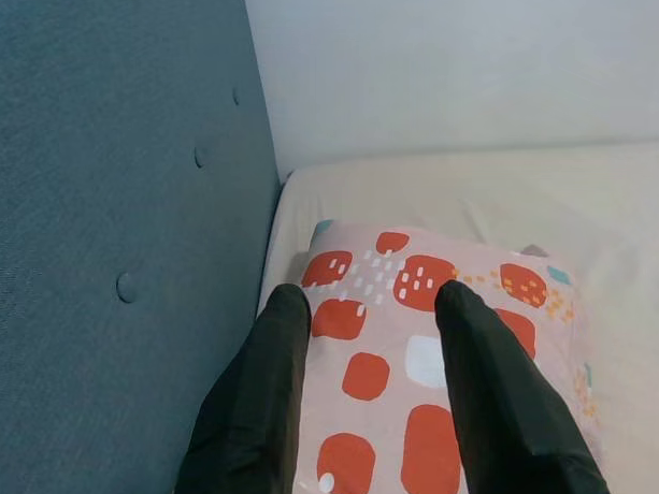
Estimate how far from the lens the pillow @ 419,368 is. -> approximately 37.7 centimetres
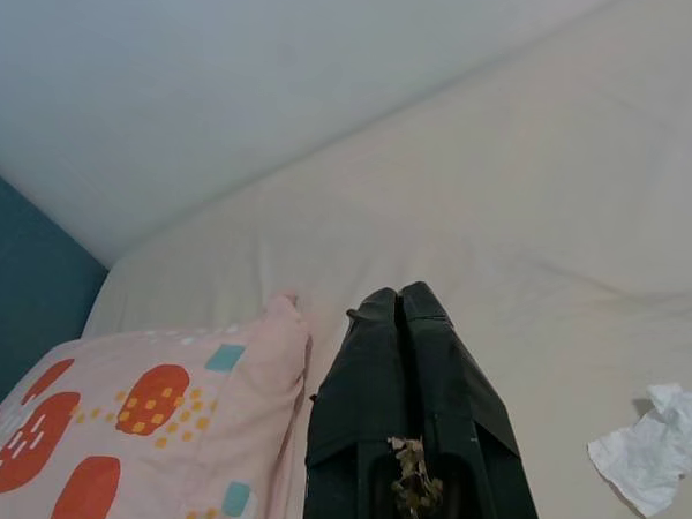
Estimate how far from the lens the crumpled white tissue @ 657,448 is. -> approximately 32.1 centimetres
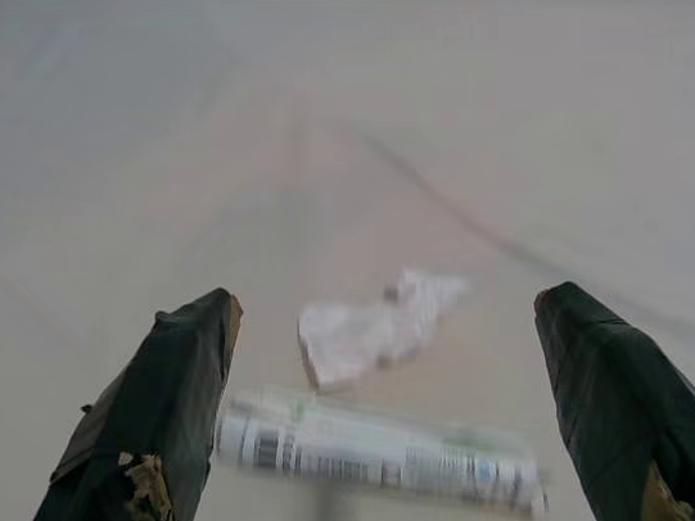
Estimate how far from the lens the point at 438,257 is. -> approximately 33.1 centimetres
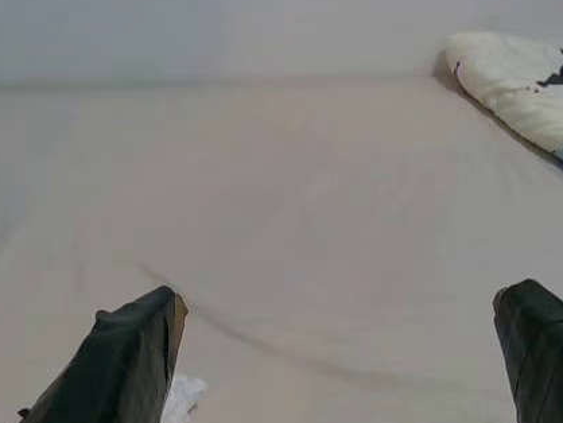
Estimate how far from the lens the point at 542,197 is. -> approximately 74.3 centimetres
